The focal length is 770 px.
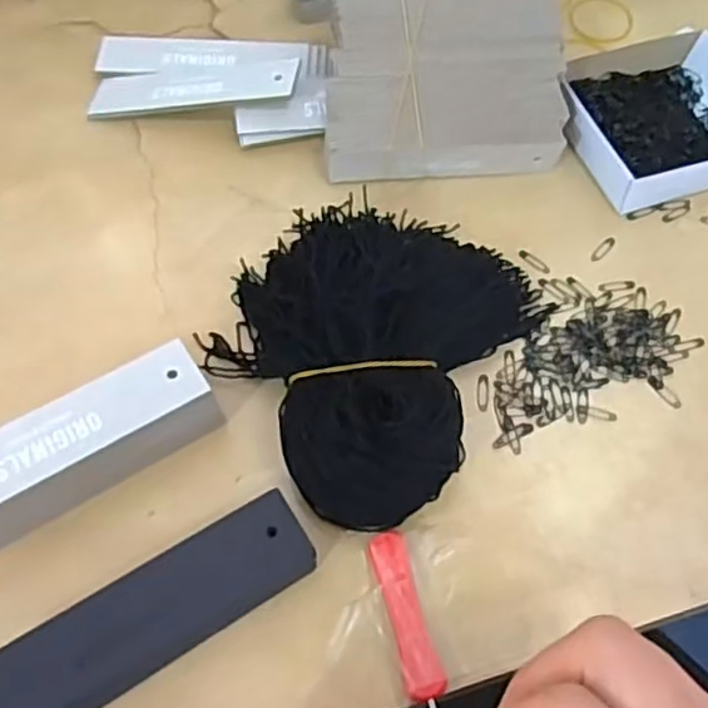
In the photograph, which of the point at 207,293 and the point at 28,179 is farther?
the point at 28,179

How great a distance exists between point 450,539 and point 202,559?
102 mm

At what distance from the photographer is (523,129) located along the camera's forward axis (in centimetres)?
41.1

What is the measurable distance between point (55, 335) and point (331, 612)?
192 mm

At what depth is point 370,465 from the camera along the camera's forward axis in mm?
304

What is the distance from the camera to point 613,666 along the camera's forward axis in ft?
0.676

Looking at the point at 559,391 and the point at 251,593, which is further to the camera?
the point at 559,391

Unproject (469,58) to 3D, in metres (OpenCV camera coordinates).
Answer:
(0.064, -0.162, 0.418)

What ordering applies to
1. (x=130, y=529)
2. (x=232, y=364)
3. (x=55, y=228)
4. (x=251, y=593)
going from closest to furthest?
(x=251, y=593)
(x=130, y=529)
(x=232, y=364)
(x=55, y=228)

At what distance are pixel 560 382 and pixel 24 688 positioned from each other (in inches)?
9.94

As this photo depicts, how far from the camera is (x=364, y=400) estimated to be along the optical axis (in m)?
0.315

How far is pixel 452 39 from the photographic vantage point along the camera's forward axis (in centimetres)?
42.1

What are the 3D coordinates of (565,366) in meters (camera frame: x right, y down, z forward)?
(0.103, 0.006, 0.367)

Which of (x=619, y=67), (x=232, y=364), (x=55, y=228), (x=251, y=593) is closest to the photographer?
(x=251, y=593)

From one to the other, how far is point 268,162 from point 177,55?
0.102 m

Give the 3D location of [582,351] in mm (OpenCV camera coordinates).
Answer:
(112, -1, 371)

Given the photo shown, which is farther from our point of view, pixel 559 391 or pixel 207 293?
pixel 207 293

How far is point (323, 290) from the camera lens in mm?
354

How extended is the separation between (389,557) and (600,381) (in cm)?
13.3

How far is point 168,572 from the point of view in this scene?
0.302m

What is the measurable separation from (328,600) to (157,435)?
104mm

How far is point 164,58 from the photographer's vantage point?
47.7 cm

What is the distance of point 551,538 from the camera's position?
0.324 meters
